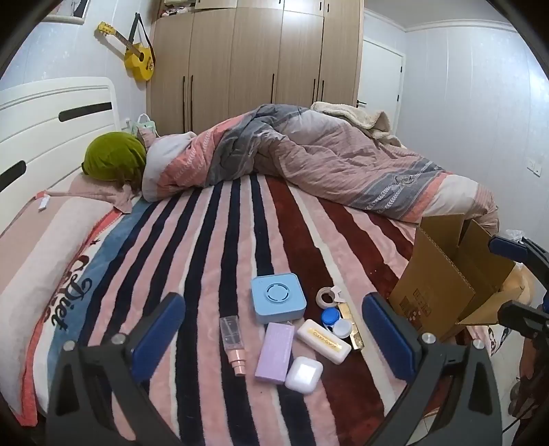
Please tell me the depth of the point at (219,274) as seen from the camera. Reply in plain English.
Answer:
Somewhere near 0.39 m.
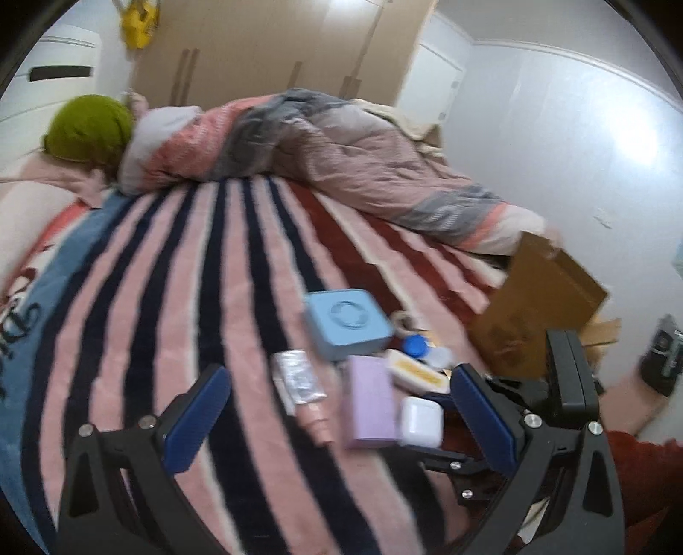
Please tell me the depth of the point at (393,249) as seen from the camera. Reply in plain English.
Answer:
Somewhere near 0.52 m.
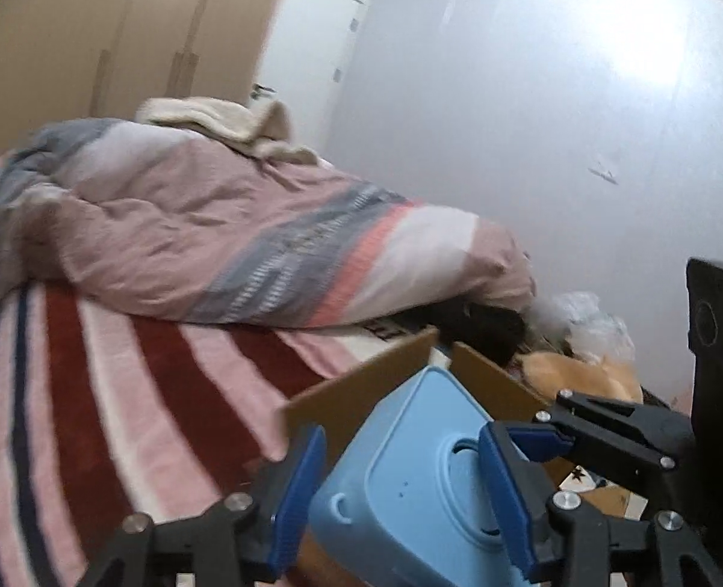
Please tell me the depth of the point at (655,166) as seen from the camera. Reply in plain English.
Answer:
Somewhere near 1.33 m.
